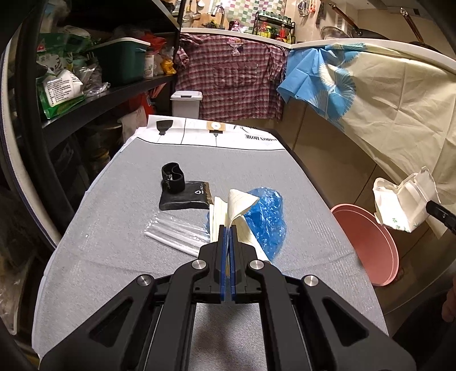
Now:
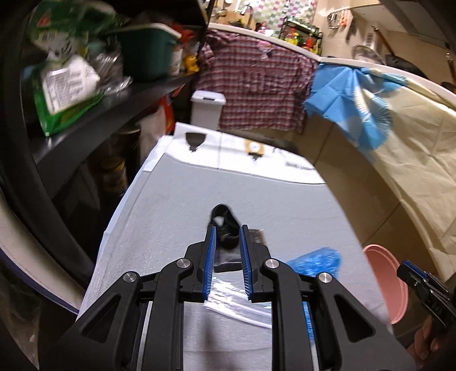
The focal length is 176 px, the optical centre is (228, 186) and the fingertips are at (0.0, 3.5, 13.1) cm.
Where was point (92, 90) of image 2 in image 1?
[78, 91]
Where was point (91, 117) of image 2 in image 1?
[78, 107]
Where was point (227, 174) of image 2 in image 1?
[190, 147]
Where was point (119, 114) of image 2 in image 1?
[99, 109]
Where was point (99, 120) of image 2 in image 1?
[83, 109]
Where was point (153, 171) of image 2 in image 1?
[125, 150]
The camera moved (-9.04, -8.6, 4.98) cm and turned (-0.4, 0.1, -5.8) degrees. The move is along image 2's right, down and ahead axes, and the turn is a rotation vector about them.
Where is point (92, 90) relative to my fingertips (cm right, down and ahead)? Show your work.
Same point in image 1: (78, 91)
Lens distortion: too large to triangulate
Depth ≈ 16.1 cm
Right of the camera ≈ -18.9 cm
Down from the camera ≈ -13.2 cm
From the fingertips = (right, down, depth) - fingertips = (-18.9, -13.2, 16.1) - (0.0, 3.5, 13.1) = (-18.9, -16.7, 3.0) cm
Between the fingers? no
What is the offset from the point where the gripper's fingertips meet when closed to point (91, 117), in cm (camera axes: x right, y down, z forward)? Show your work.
Same point in image 1: (78, 107)
Lens distortion: too large to triangulate
Depth ≈ 15.1 cm
Right of the camera ≈ -16.4 cm
Down from the camera ≈ -8.3 cm
From the fingertips = (right, down, depth) - fingertips = (-16.4, -8.3, 15.1) - (0.0, 3.5, 13.1) = (-16.4, -11.8, 2.0) cm
Between the fingers? no
